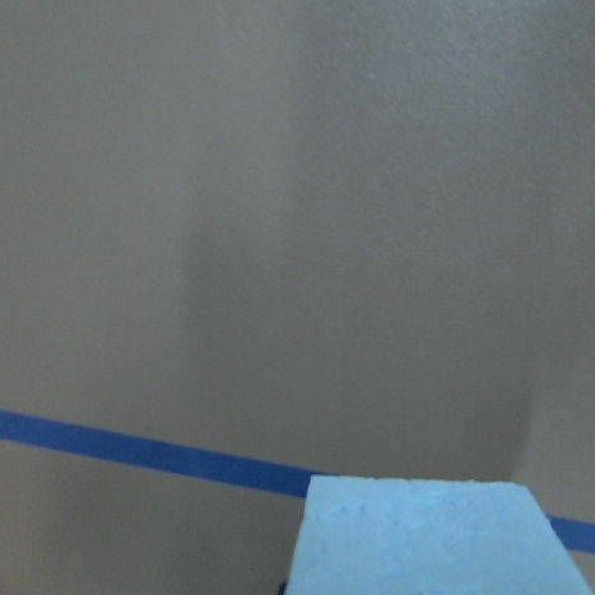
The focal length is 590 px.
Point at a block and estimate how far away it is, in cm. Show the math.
Position in the image: (375, 536)
Edges: (298, 535), (555, 535)
Span in the image = 555 - 298 = 257 px
True span ≈ 5.1 cm
Distance from the camera = focal length * true span / span in the image = 590 * 5.1 / 257 = 11.7 cm
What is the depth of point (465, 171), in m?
0.186
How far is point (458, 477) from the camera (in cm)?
19.4
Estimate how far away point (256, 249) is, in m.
0.190
